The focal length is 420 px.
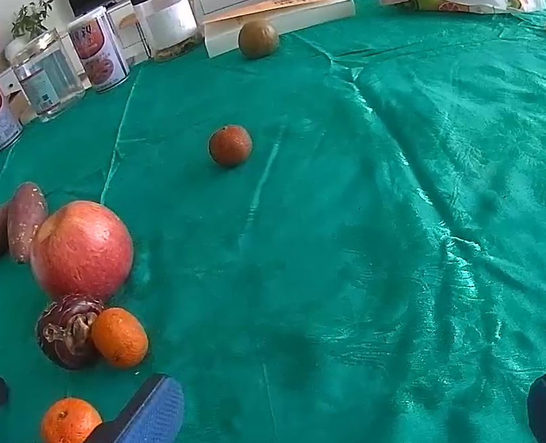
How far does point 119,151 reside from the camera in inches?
15.84

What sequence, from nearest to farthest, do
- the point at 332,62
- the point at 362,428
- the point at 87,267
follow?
1. the point at 362,428
2. the point at 87,267
3. the point at 332,62

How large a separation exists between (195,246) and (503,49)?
13.92 inches

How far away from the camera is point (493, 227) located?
0.204 meters

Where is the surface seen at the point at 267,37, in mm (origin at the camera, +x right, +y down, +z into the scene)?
(-14, -215, 457)

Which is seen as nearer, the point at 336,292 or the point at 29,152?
the point at 336,292

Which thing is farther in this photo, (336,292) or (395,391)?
(336,292)

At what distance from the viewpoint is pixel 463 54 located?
1.184 feet

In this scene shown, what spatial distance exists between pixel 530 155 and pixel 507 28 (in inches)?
10.28

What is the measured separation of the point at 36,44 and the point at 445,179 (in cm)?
61.5

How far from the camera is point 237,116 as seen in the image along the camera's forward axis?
375mm

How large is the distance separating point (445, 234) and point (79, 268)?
20.7cm

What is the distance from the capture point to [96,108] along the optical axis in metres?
0.537

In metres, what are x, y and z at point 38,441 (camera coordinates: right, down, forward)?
(-0.145, 0.121, 0.192)

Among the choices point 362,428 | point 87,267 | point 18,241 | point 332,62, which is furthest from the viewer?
point 332,62

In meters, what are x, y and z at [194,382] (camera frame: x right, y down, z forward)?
(-0.041, 0.077, 0.193)

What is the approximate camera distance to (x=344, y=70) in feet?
1.271

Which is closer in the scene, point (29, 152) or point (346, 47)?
point (346, 47)

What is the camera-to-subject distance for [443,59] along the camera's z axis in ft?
1.188

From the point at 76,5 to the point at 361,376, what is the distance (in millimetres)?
3201

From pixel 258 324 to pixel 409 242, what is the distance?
90 mm

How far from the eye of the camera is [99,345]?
19.9cm

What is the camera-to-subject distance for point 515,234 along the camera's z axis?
196mm
